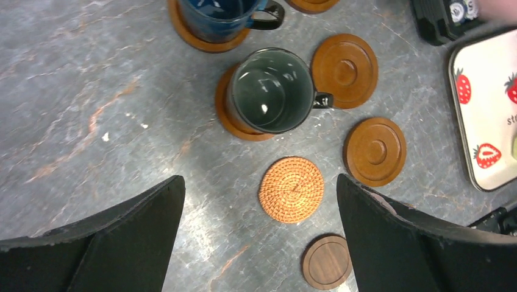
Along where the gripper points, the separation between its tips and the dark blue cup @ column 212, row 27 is nineteen centimetres.
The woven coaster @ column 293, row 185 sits twenty-four centimetres from the gripper's fingertips.
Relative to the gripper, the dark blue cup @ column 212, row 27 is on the left.
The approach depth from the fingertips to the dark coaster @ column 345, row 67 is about twenty-six centimetres.
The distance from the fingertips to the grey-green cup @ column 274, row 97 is twenty-three centimetres.
